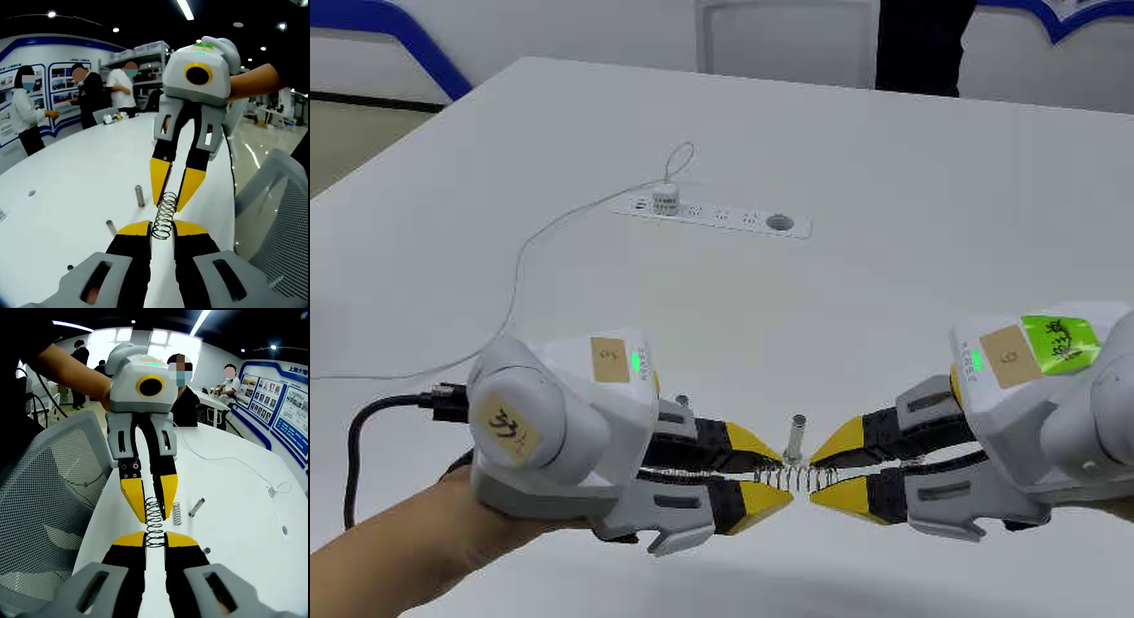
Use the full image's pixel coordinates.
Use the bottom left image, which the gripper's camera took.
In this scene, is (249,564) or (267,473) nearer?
(249,564)

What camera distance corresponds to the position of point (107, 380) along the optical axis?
0.675 ft

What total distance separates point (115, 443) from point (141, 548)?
10.4cm

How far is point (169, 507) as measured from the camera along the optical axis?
13.4 cm

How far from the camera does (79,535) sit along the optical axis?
0.247m

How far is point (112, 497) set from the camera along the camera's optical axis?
283 millimetres

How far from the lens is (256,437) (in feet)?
8.211

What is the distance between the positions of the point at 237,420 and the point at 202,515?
4221 mm

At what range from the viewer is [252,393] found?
2.565 meters

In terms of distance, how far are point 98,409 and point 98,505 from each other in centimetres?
301.4

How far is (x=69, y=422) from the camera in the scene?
9.28 inches

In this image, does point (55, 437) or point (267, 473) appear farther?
point (267, 473)

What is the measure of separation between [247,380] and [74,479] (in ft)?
15.288

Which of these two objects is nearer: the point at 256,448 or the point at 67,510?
the point at 67,510

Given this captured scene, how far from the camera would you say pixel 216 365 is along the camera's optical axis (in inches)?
126.18

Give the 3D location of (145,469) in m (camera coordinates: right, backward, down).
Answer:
(-0.024, -0.373, 0.015)

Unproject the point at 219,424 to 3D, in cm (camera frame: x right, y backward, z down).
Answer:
(128.5, -236.1, -78.6)
